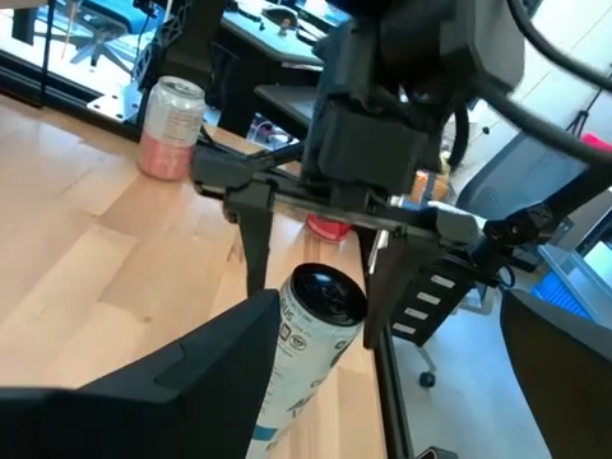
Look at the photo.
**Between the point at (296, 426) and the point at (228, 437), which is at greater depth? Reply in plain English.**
Comparing the point at (228, 437) and the point at (296, 426), the more distant object is the point at (296, 426).

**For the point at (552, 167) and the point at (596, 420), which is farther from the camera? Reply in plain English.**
Looking at the point at (552, 167) and the point at (596, 420), the one further back is the point at (552, 167).

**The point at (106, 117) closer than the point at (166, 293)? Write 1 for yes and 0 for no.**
0

